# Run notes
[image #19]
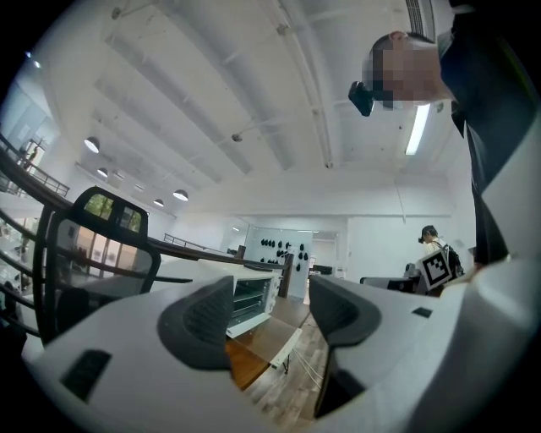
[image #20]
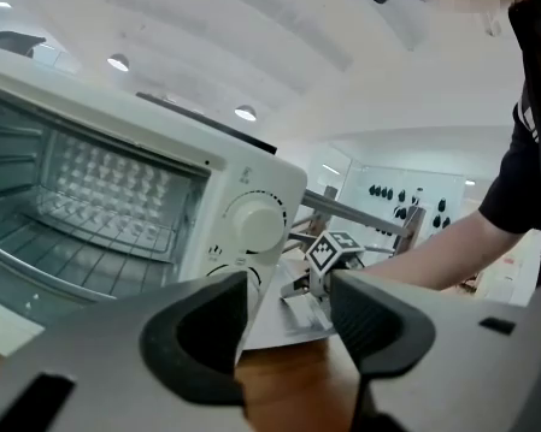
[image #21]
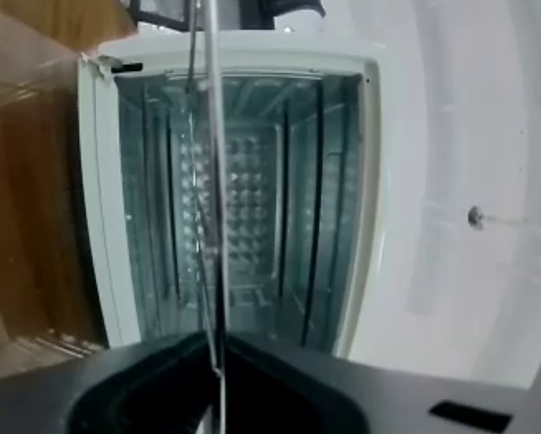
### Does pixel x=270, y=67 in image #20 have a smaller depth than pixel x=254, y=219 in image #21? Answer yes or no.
No.

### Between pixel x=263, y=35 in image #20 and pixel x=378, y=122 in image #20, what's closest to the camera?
Pixel x=378, y=122 in image #20.

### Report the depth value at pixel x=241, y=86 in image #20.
About 13.4 feet.

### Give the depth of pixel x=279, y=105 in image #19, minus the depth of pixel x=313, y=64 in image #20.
-2.5 feet.

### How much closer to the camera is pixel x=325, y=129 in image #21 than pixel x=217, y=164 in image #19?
11.6 feet.

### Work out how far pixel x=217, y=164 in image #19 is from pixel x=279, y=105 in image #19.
About 8.8 feet.

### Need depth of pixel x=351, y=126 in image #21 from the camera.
About 0.8 feet.

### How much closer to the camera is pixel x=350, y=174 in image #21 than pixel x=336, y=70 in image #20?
7.9 feet.

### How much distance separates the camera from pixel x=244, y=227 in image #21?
About 1.4 feet.

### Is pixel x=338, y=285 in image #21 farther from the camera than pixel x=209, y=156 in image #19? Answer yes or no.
No.

